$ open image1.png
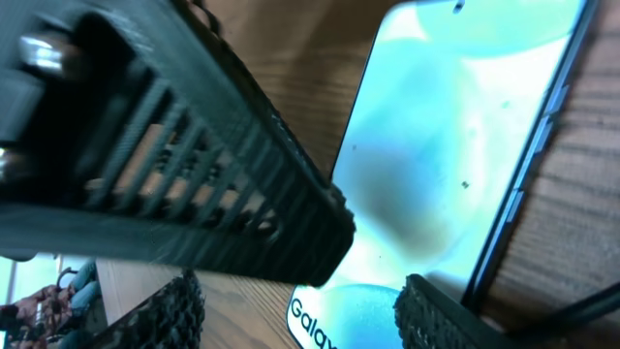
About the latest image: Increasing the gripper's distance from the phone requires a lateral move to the left.
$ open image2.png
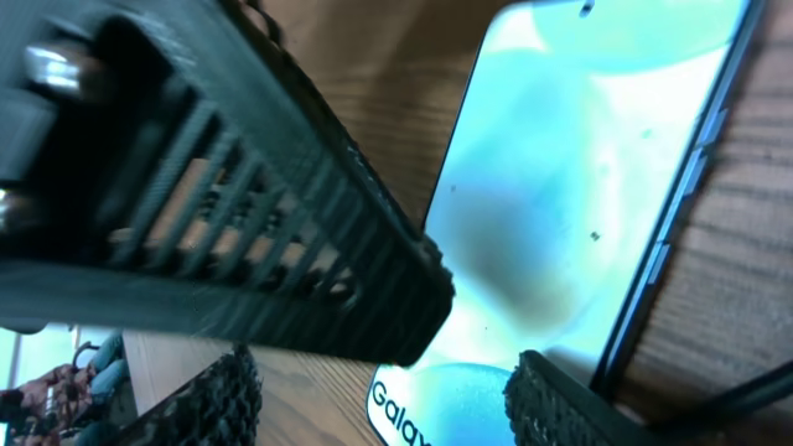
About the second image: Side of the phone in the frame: right.
